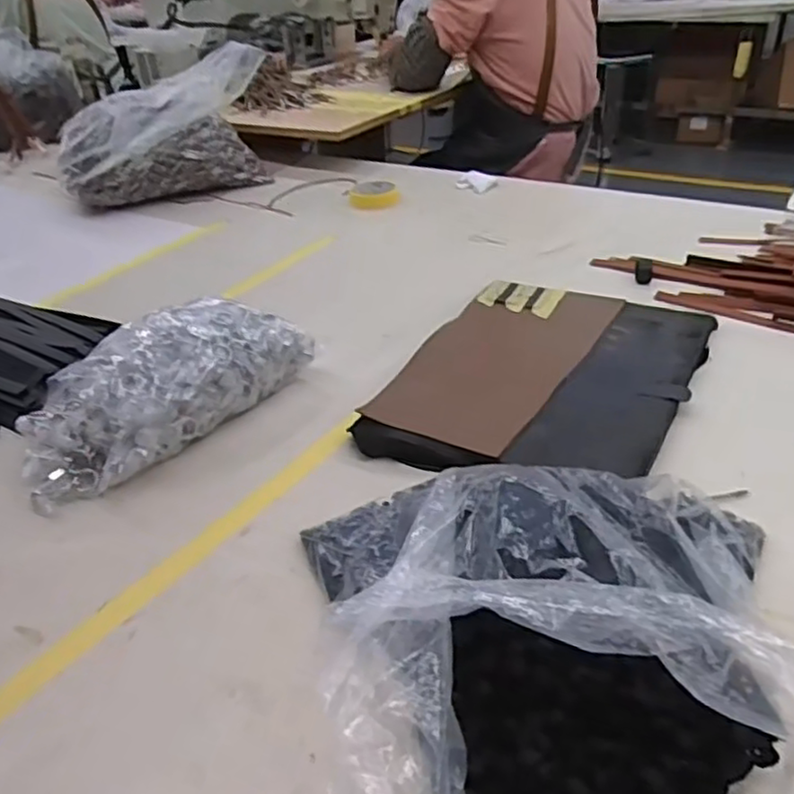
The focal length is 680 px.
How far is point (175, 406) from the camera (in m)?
0.606
